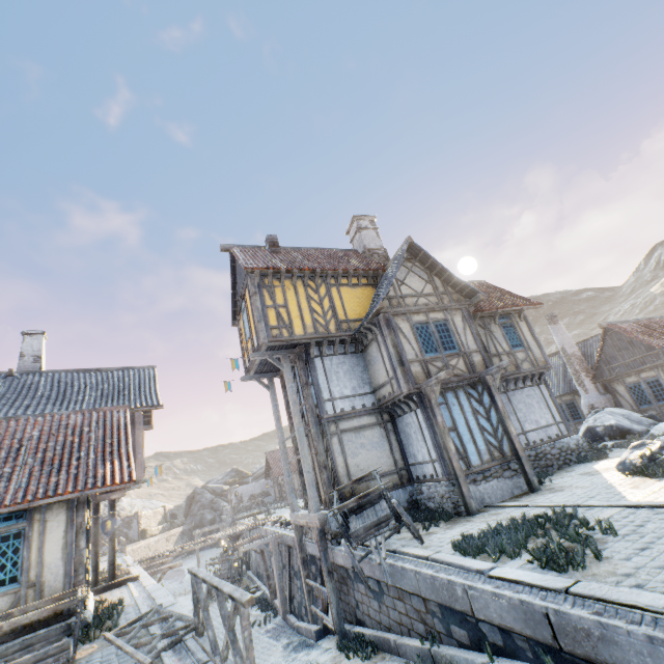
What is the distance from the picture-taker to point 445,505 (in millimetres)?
10484

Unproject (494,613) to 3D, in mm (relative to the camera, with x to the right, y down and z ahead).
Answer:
(2373, 4116, 4852)

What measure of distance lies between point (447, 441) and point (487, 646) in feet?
18.8

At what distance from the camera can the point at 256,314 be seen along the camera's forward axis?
12.5 metres

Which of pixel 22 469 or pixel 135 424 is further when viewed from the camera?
pixel 135 424

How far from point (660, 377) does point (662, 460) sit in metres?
11.8

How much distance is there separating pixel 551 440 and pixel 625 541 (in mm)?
9803

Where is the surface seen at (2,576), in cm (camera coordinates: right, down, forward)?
(-819, 607, 825)

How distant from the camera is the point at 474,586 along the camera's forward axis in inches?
203

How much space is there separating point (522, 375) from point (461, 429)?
5.34 m

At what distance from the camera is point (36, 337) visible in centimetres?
1714

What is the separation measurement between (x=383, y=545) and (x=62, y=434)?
1081 centimetres

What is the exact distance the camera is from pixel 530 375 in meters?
15.4

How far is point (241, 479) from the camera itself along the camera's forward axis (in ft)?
188

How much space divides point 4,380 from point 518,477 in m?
22.0

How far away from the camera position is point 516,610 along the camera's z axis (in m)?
4.52

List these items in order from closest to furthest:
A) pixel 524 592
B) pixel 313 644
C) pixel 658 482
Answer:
pixel 524 592
pixel 658 482
pixel 313 644

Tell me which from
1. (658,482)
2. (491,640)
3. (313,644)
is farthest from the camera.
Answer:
(313,644)

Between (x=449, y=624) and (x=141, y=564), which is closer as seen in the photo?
(x=449, y=624)

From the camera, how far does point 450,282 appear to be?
544 inches

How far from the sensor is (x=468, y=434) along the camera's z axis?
1146 cm

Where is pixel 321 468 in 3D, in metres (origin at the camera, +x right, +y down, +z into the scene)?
(-0.38, 4.80, 11.67)

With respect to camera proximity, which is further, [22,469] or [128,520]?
[128,520]
